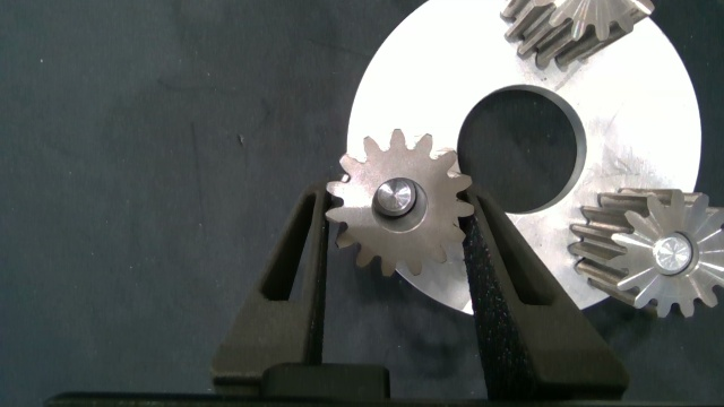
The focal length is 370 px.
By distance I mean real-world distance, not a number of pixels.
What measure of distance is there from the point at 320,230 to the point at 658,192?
115mm

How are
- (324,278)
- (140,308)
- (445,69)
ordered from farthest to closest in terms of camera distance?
(140,308)
(445,69)
(324,278)

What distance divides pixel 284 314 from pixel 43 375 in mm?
170

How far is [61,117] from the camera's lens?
0.160 metres

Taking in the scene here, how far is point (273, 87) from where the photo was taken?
0.509ft

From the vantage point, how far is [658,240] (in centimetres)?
11.8

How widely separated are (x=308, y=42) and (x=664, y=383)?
21.6 centimetres

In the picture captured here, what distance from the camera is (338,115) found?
0.155 meters

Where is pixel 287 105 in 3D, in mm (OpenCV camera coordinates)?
(-31, -41, 155)

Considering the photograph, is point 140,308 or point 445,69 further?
point 140,308

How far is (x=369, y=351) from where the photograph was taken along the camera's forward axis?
0.160 m

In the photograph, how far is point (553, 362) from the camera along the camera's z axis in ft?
0.218

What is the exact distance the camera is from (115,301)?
0.533ft

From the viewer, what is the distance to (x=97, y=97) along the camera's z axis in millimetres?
158

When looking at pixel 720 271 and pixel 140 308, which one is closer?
pixel 720 271

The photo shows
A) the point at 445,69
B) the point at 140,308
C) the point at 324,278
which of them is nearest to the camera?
the point at 324,278

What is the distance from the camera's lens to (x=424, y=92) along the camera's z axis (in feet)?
0.469

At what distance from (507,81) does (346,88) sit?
0.064m

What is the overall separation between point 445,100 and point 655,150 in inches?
3.39

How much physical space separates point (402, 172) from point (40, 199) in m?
0.166

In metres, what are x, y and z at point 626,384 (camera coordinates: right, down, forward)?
(0.046, 0.032, 0.063)

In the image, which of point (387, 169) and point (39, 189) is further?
point (39, 189)

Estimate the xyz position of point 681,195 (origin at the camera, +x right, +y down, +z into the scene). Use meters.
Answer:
(0.103, -0.003, 0.117)
